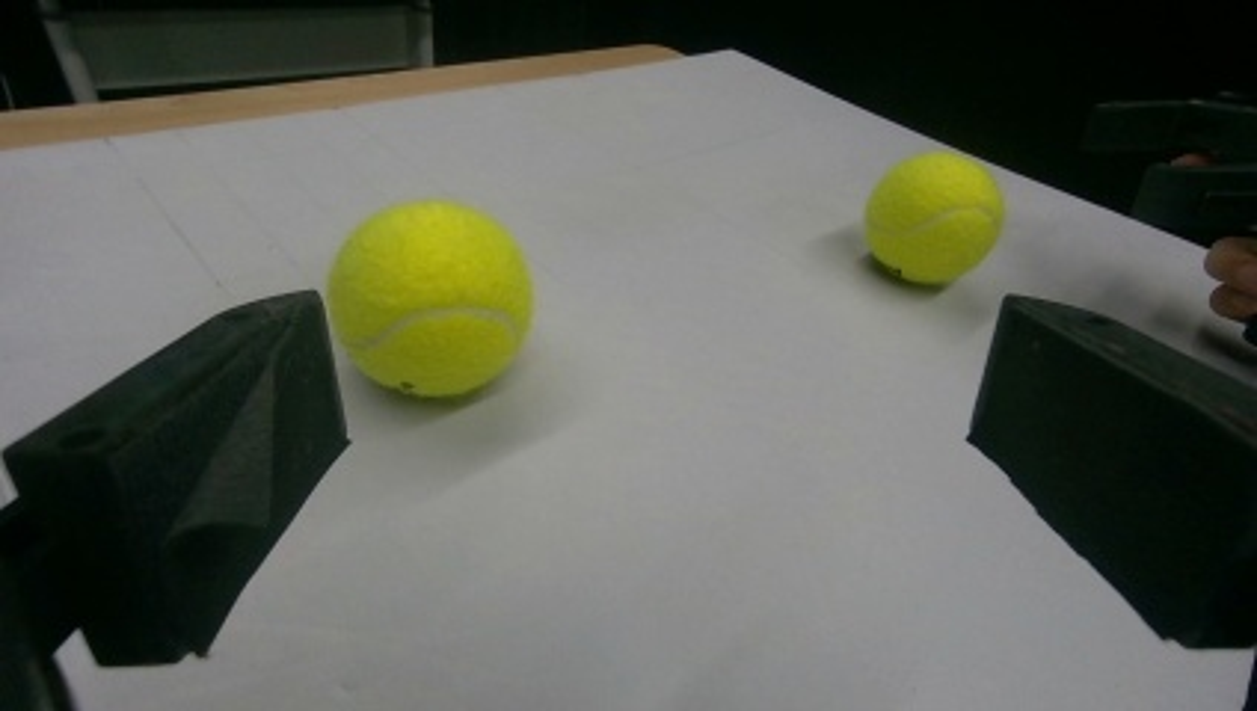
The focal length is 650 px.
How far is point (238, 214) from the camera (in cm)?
29.8
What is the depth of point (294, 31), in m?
1.441
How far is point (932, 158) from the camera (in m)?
0.317
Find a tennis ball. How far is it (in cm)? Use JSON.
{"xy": [431, 285], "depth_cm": 19.3}
